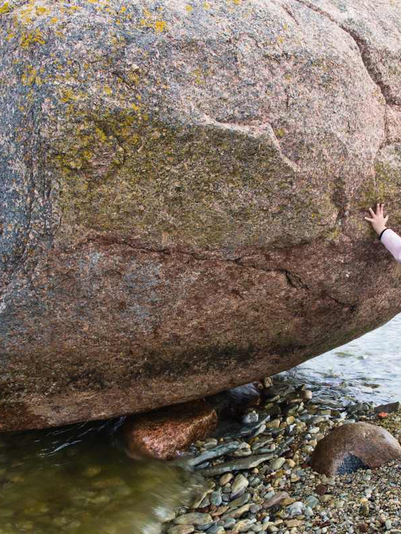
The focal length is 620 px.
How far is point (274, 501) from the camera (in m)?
3.357
